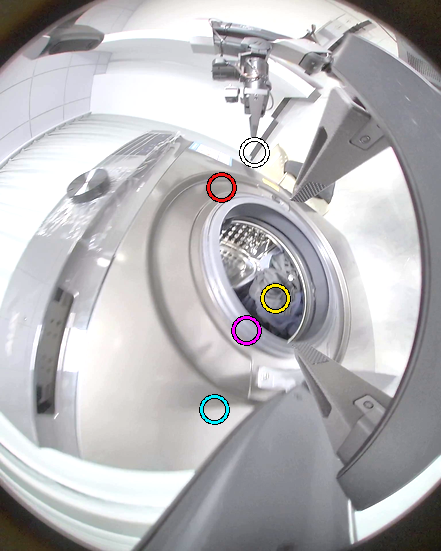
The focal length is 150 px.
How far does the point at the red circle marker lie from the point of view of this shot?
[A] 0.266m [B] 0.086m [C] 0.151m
[A] 0.266m
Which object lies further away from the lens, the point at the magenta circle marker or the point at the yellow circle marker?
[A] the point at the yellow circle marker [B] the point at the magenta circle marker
[A] the point at the yellow circle marker
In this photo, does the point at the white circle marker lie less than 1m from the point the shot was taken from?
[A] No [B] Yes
[A] No
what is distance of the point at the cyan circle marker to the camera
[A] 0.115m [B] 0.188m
[A] 0.115m
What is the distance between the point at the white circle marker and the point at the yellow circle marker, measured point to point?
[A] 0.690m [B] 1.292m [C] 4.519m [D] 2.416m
[D] 2.416m
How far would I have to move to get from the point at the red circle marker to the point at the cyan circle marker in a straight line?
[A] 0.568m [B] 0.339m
[B] 0.339m
